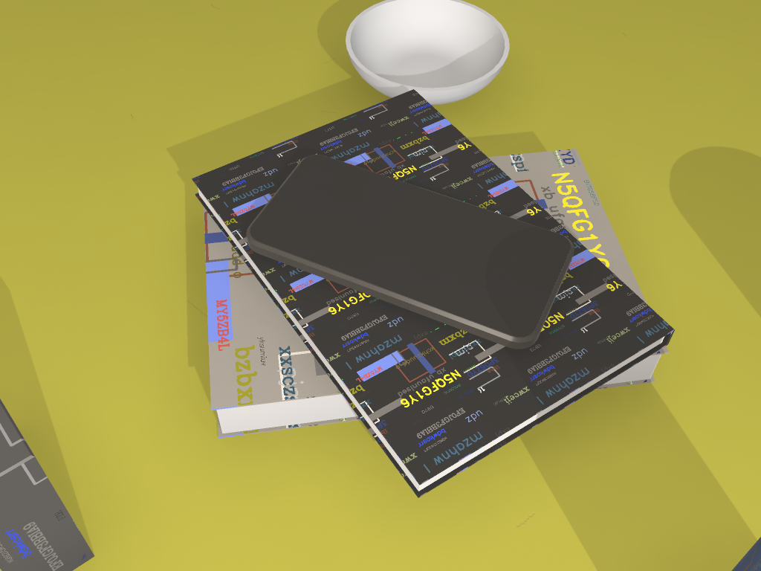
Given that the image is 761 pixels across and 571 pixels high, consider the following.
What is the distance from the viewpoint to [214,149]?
520 mm

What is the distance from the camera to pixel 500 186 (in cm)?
45.0

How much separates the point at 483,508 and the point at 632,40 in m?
0.38

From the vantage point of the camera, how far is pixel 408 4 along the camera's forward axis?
22.83 inches

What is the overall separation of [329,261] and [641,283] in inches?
6.79

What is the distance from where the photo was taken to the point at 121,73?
1.860ft

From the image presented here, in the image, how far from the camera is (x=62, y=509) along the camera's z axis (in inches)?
12.62

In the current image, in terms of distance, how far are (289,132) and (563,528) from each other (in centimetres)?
29.1

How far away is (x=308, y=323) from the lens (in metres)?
0.39

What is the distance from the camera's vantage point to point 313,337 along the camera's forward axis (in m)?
0.39

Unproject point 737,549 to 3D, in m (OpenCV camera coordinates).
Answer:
(0.152, 0.112, 0.364)

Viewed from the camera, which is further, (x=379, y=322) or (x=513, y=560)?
(x=379, y=322)

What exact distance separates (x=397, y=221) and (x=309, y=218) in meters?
0.04

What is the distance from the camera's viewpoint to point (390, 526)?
368mm

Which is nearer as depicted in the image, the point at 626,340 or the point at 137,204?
the point at 626,340

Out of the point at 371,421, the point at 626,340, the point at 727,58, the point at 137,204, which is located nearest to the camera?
the point at 371,421

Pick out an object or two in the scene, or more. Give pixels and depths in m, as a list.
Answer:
- phone [415, 249]: 0.409 m

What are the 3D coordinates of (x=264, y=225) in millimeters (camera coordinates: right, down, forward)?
(-56, -29, 417)
